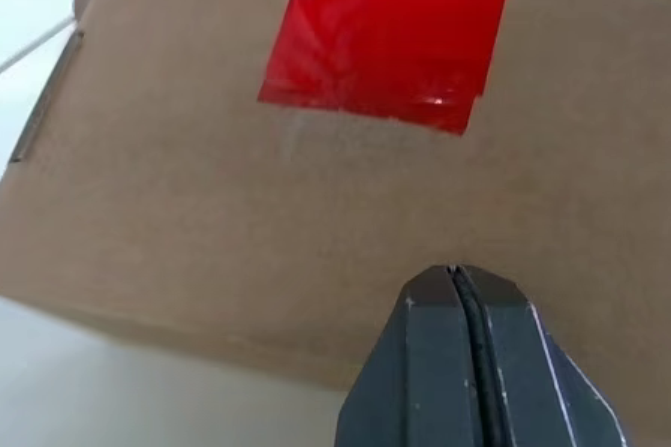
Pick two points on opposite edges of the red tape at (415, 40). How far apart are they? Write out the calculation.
Physical span ~ 4.3 cm
Opposite edges: (284, 18), (492, 53)
Span in the image = sqrt((492 - 284)**2 + (53 - 18)**2) = 211 px
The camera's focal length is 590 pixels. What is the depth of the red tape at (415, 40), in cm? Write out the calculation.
Depth = focal length * physical span / span in the image = 590 * 4.3 / 211 = 12.0 cm
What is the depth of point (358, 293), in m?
0.100
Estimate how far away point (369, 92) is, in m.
0.112
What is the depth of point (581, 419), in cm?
6.2
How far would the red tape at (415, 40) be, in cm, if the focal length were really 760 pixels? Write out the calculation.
Depth = focal length * physical span / span in the image = 760 * 4.3 / 211 = 15.5 cm
